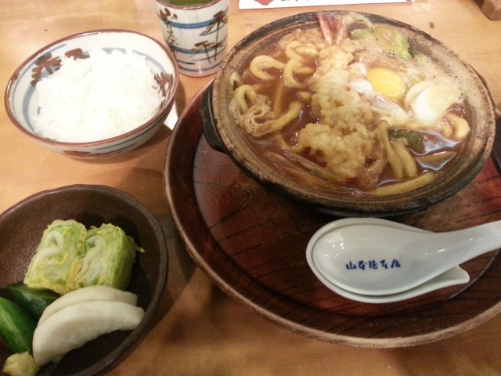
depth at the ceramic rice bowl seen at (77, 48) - 36.3 cm
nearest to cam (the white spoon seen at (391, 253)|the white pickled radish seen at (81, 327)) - The white pickled radish
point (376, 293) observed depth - 24.4 cm
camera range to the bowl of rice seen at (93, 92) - 34.4 cm
